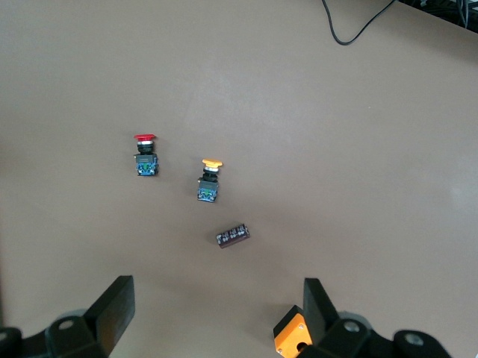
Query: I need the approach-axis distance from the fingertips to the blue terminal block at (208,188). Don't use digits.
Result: Thirty-nine centimetres.
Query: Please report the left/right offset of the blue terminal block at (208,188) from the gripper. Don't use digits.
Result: Five centimetres to the left.
